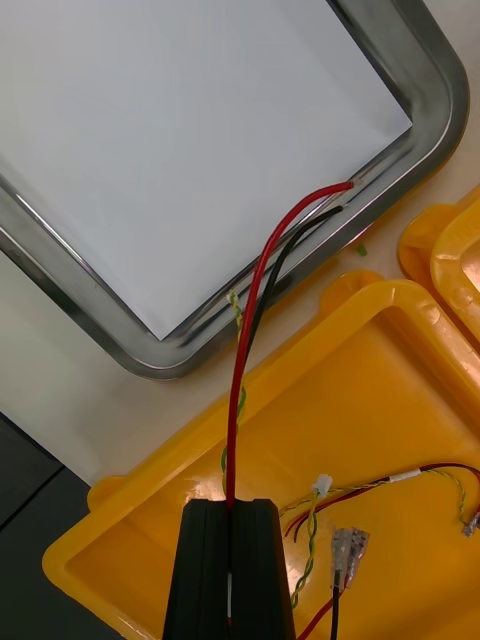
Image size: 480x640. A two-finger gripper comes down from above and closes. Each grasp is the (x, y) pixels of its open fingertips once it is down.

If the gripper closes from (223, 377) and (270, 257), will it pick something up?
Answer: Yes

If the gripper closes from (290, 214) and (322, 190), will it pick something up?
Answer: No

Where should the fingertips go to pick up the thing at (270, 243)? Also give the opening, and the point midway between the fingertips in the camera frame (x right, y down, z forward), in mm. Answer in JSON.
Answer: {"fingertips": [[216, 359], [316, 221]], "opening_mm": 72, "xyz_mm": [14, -11, 165]}

